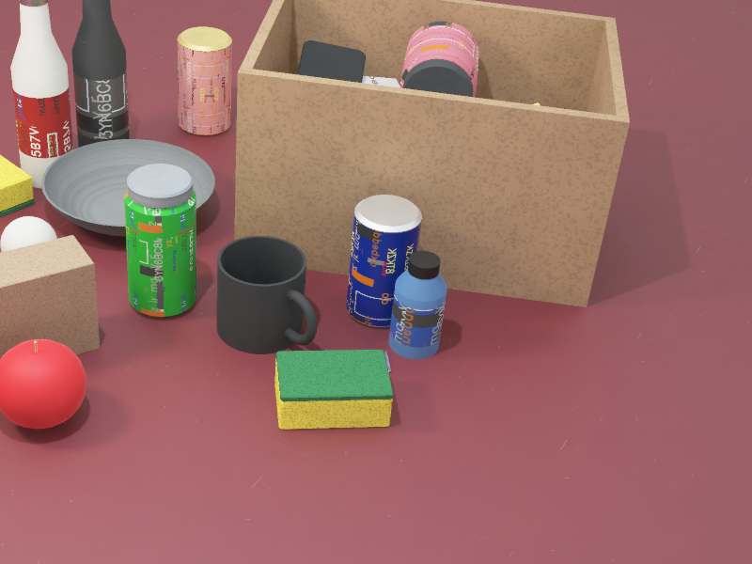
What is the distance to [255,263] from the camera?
1182 millimetres

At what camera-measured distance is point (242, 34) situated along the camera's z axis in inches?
68.85

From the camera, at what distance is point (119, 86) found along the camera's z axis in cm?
135.4

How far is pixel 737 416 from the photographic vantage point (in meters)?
1.130

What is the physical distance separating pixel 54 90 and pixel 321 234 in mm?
339

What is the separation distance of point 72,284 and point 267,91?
0.265 metres

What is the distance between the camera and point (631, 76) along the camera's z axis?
1744 millimetres

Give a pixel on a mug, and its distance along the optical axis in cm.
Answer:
[262,305], 111.2 cm

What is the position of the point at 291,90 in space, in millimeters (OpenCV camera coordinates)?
(-82, -186, 1150)

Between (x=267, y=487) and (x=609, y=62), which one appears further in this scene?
(x=609, y=62)

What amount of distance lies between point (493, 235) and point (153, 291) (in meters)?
0.349

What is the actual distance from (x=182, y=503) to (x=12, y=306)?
0.788ft

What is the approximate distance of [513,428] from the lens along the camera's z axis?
1090mm

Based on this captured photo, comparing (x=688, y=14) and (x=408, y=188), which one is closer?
(x=408, y=188)

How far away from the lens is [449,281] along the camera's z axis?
1257 mm

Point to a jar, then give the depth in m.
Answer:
(161, 240), 1.119 m

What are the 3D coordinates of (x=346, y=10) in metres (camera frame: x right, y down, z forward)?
(-0.034, -0.312, 1.360)

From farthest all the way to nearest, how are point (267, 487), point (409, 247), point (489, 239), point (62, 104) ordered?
point (62, 104)
point (489, 239)
point (409, 247)
point (267, 487)

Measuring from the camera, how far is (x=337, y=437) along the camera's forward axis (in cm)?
105.9
